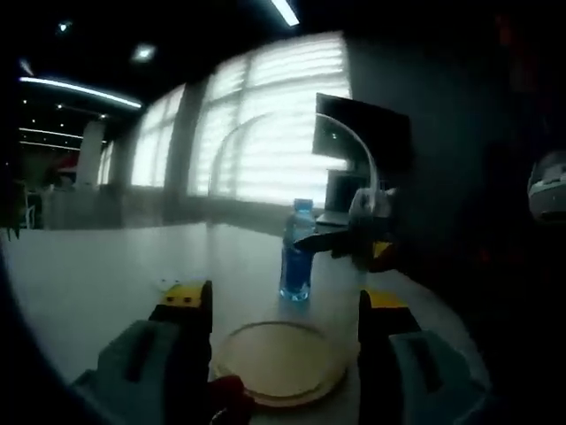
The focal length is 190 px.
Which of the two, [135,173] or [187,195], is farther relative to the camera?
[135,173]

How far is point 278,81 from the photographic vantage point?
1599 millimetres

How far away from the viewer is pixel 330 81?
1.368 m

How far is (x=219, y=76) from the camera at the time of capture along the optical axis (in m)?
1.984

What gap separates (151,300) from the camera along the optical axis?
24.8cm

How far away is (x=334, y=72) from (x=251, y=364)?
74.37 inches

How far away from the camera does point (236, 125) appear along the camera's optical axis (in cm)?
176.9

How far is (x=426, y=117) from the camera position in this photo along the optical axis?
0.971 m

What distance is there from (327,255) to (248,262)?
32.8 cm

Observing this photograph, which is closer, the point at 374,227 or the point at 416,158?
the point at 374,227

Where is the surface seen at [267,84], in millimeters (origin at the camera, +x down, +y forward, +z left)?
(-1255, 1647, 216)

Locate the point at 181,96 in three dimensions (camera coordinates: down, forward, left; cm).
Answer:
(-177.3, 231.7, 174.1)

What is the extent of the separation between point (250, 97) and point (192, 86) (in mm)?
1436

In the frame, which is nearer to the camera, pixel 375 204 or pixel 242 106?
pixel 375 204

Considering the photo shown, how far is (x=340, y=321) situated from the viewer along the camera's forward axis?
0.280 m

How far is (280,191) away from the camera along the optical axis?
60.11 inches

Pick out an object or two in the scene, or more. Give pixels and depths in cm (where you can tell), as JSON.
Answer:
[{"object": "clear glass dome cover", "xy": [265, 204]}, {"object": "dark monitor", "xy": [363, 133], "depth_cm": 93.7}, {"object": "blue Mizone bottle", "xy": [298, 252]}, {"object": "white table", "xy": [88, 274]}]

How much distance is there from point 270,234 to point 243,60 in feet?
7.291
